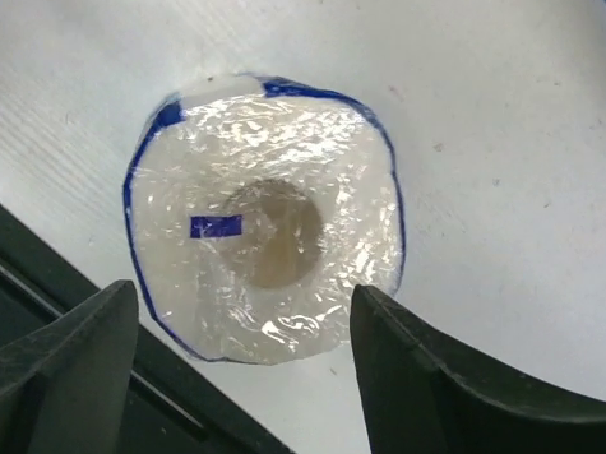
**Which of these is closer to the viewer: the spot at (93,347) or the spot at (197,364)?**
It looks like the spot at (93,347) is nearer.

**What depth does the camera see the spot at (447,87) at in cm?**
I'd say 31.5cm.

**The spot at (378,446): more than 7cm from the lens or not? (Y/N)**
Y

